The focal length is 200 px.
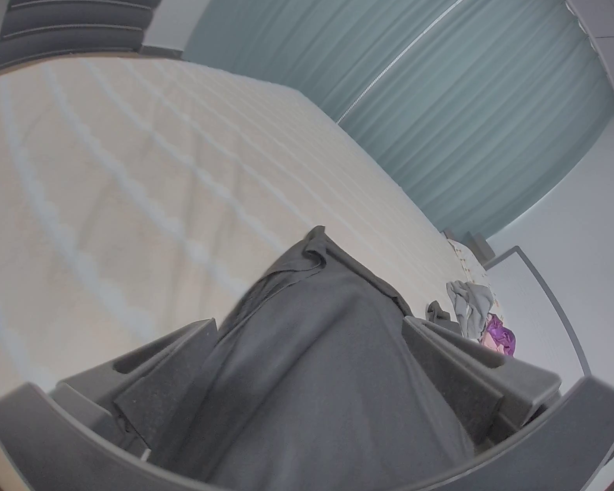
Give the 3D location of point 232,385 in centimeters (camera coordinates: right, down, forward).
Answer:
(-5.4, 10.4, 13.0)

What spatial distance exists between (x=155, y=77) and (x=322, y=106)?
133.7 cm

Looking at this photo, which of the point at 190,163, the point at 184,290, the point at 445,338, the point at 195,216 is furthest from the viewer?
the point at 190,163

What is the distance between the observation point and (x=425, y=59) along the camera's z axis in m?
0.90

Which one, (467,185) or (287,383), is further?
(467,185)

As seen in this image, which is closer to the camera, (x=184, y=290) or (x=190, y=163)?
(x=184, y=290)

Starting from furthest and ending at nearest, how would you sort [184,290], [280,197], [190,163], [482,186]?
[482,186] > [280,197] > [190,163] > [184,290]

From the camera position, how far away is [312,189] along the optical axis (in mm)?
376

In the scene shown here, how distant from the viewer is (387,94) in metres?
1.13

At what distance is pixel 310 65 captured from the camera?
1135mm

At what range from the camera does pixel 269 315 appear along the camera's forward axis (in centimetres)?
18.3

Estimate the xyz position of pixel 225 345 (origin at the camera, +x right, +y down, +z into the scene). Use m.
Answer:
(-0.063, 0.078, 0.144)

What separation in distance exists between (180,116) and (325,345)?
0.37m

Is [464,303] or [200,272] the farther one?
[464,303]

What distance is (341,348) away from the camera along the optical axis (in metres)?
0.21

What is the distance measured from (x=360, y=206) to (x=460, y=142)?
1386 mm

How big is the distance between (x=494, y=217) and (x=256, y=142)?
2.10 meters

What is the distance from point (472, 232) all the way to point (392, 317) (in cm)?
193.9

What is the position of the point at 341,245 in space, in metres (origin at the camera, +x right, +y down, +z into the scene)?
(0.057, 0.000, 0.332)

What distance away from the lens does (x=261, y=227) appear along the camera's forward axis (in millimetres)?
240

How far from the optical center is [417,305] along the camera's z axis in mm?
397

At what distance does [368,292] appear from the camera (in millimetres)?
298

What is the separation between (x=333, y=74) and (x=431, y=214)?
1.39 meters
